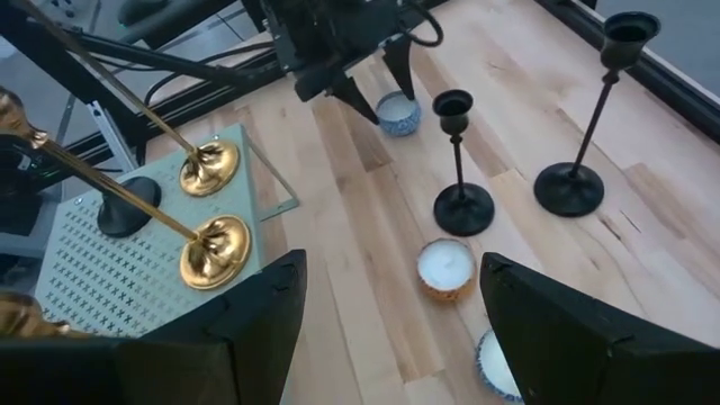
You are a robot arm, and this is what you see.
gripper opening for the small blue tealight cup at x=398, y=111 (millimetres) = 57
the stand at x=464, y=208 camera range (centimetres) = 41.1
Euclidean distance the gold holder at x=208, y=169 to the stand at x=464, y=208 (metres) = 0.273
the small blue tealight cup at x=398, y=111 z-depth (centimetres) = 49.1
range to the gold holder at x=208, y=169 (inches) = 13.7
